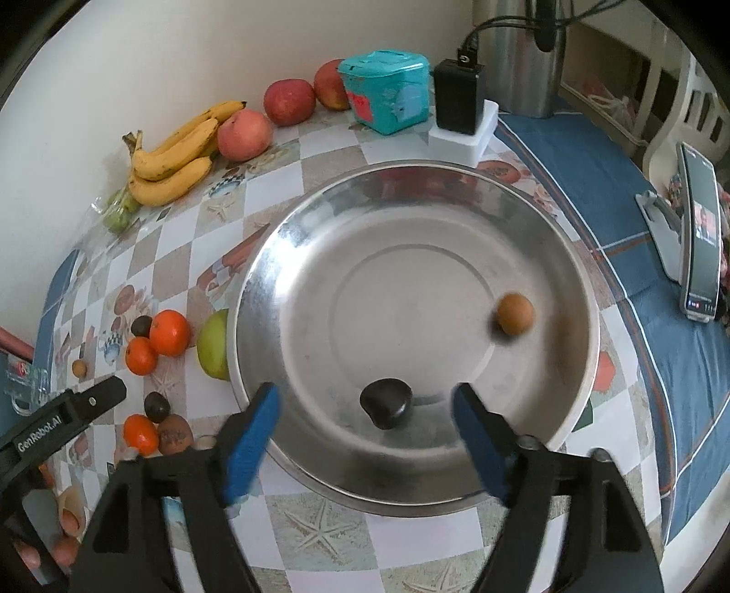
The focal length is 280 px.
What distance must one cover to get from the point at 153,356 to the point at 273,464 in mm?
153

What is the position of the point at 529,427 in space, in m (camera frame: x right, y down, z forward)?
(0.094, 0.064, 0.129)

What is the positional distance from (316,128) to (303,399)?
0.320m

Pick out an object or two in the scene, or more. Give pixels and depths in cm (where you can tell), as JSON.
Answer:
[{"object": "steel plate", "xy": [539, 219], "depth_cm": 15.8}, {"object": "stand", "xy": [663, 237]}]

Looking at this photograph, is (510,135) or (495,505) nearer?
(495,505)

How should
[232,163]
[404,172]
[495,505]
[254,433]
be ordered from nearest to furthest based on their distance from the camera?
[254,433]
[495,505]
[404,172]
[232,163]

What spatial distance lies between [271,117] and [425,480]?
0.427 m

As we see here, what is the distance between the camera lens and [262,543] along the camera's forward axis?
0.454 feet

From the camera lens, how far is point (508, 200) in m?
0.173

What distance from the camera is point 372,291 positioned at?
0.196 meters

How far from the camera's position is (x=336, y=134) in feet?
0.926

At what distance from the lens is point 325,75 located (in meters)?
0.266

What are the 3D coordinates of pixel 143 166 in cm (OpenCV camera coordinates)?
(-31.5, -21.0, 26.5)

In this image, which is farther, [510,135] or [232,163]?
[232,163]

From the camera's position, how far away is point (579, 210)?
7.37 inches

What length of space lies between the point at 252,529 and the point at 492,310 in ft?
0.750

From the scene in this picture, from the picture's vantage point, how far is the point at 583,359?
0.121 metres

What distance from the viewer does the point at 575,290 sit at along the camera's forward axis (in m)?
0.139
